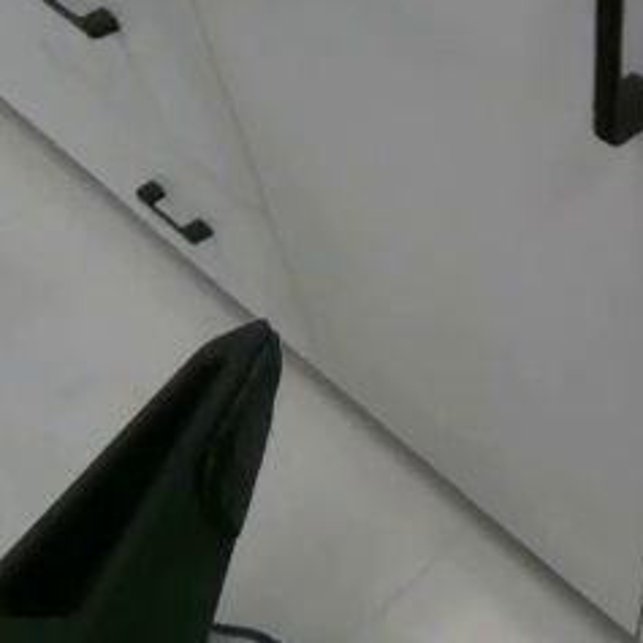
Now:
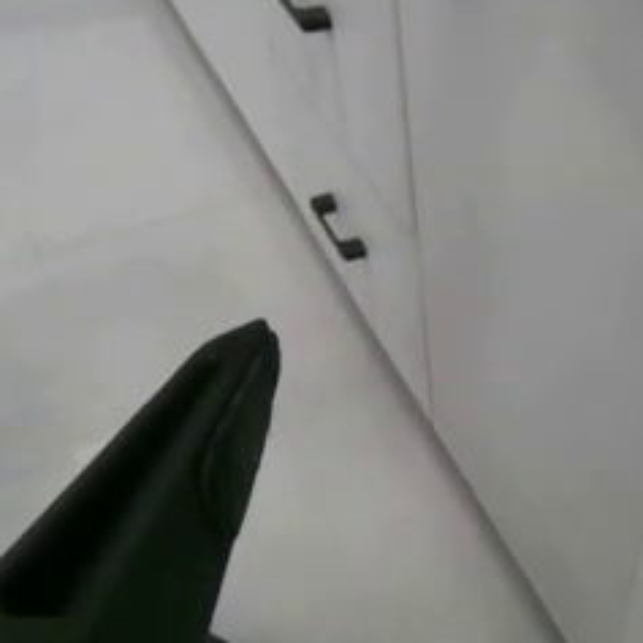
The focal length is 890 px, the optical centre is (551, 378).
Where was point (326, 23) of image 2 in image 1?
[114, 25]
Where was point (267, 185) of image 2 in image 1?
[73, 182]
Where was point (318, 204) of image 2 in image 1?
[145, 194]
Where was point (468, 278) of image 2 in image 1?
[334, 245]
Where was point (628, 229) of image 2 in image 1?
[487, 195]
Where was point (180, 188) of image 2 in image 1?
out of view
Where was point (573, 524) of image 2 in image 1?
[488, 434]
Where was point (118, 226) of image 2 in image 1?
out of view
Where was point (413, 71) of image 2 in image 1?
[230, 68]
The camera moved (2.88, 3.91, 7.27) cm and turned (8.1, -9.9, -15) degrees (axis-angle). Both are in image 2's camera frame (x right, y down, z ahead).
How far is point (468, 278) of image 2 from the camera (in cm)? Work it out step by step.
Same point in image 1: (334, 245)
Lens distortion: small
With the camera's turn undone = (334, 245) rotated by (-8.1, 9.9, 15) degrees = (516, 342)
Disparity in y = 342 - 278 = 64 px
Pixels from centre = 342 - 378 = -36 px
Depth = (focal length * move down - pixels from centre * move ahead) / disparity = (890 * 3.91 - (-36) * 7.27) / 64 = (3479.9 - (-261.72)) / 64 = 3741.62 / 64 = 58.5 cm
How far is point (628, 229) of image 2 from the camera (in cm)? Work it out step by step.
Same point in image 1: (487, 195)
Lens distortion: small
With the camera's turn undone = (487, 195) rotated by (-8.1, 9.9, 15) degrees = (672, 331)
Disparity in y = 331 - 229 = 102 px
Pixels from centre = 331 - 378 = -47 px
Depth = (focal length * move down - pixels from centre * move ahead) / disparity = (890 * 3.91 - (-47) * 7.27) / 102 = (3479.9 - (-341.69)) / 102 = 3821.59 / 102 = 37.5 cm
